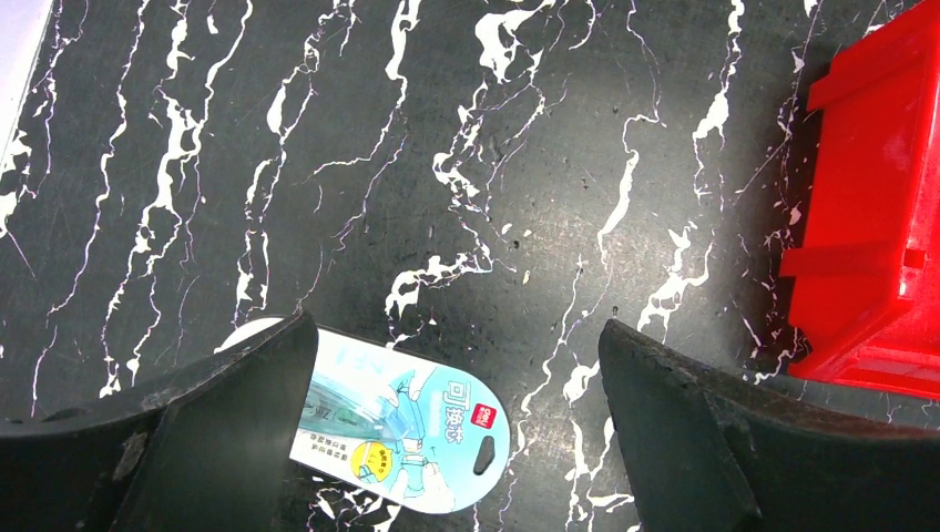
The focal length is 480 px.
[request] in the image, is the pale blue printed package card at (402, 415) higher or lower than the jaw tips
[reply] Lower
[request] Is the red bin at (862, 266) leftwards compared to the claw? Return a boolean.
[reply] False
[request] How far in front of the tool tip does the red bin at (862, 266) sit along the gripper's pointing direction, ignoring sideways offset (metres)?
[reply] 0.043 m
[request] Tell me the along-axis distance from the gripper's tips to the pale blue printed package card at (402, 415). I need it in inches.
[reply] 1.0 in
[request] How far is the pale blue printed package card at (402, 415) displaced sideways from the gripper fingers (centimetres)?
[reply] 2.9 cm left
